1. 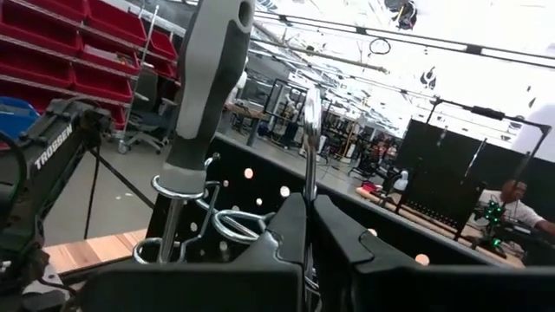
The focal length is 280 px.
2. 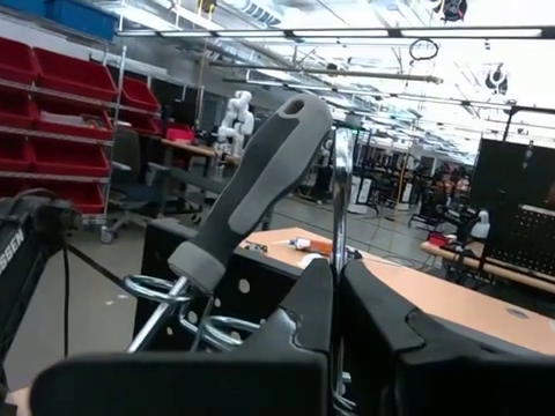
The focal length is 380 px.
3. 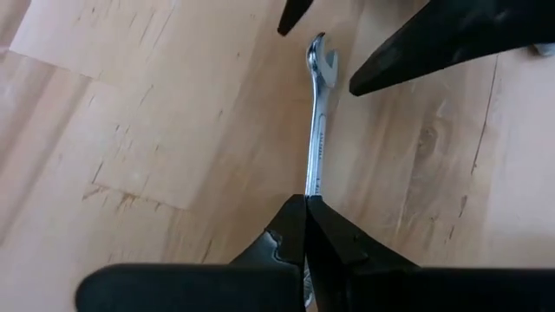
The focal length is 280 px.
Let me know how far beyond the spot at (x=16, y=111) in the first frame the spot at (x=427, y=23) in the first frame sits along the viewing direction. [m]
1.78
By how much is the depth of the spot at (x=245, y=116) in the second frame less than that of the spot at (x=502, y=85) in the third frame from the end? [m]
0.77
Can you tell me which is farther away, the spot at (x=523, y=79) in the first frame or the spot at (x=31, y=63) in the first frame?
spot at (x=523, y=79) in the first frame
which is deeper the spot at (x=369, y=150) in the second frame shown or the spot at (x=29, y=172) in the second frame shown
spot at (x=369, y=150) in the second frame shown
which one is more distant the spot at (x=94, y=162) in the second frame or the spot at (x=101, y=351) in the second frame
spot at (x=94, y=162) in the second frame
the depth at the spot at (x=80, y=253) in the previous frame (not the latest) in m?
3.06
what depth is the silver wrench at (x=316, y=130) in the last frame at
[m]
0.12
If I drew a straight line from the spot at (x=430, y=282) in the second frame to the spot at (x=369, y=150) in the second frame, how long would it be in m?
4.21
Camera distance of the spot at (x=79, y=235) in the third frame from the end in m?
1.79
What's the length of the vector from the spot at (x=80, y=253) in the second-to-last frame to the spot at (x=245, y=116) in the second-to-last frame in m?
1.77
